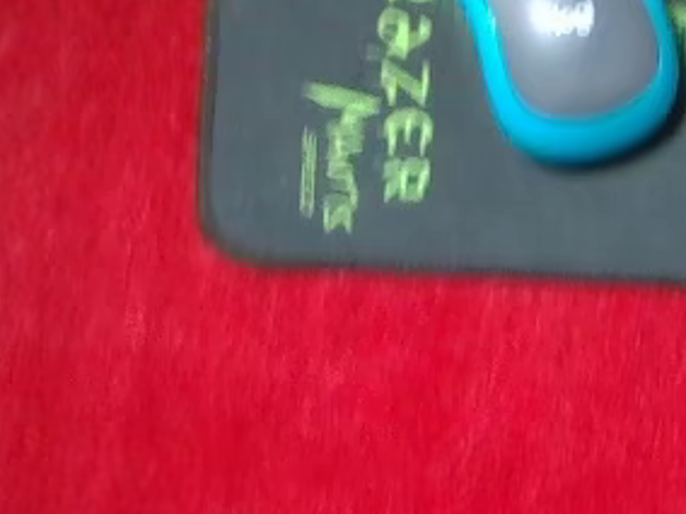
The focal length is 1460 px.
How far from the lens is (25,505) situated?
434mm

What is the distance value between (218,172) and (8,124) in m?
0.063

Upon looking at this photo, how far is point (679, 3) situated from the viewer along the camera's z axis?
0.433 meters

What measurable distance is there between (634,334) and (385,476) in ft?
0.274

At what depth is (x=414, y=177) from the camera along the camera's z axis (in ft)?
1.424

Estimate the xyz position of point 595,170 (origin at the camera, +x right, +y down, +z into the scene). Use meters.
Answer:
(0.074, -0.026, 0.427)

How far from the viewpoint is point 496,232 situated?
1.405ft

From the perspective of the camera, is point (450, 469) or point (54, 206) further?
point (54, 206)

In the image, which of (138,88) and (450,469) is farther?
(138,88)

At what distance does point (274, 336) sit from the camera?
0.433 m

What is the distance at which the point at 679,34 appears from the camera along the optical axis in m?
0.431

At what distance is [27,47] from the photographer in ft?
1.497

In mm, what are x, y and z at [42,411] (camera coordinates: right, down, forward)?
(-86, 45, 438)

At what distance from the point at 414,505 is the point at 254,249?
0.289 ft

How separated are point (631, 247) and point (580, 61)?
58mm

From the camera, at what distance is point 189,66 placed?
0.449m

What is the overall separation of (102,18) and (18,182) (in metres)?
0.054

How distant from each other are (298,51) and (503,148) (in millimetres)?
67

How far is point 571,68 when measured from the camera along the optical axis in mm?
400

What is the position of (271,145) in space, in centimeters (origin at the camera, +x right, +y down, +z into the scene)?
(-2.0, -3.2, 44.1)
